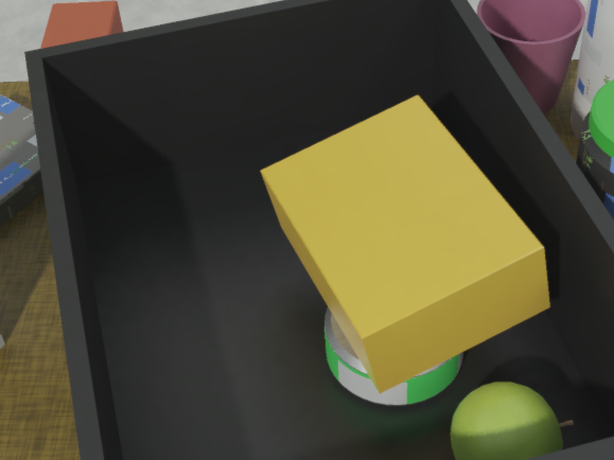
### Who is nearer to the camera, the box near (x=407, y=242) or the cup near (x=534, y=22)?
the box

### does the spot at (x=275, y=227) exceed 500 millimetres in distance from the camera
yes

### How far is the spot at (x=124, y=12) from where the picture was taken?
2525 millimetres

### Next: the spot at (x=593, y=353) or the spot at (x=250, y=64), which is closer to the camera?
the spot at (x=593, y=353)

### Tell me how far into the scene the spot at (x=21, y=95) sits, measured from the camera.
899 millimetres

### How much distance separates the camera from the spot at (x=370, y=105)?
839 millimetres

### Tell me how far into the scene the spot at (x=332, y=302) sits, measured from the camera.
642 millimetres

### how far apart the cup near (x=534, y=22) and the box near (x=407, y=242)
309 millimetres

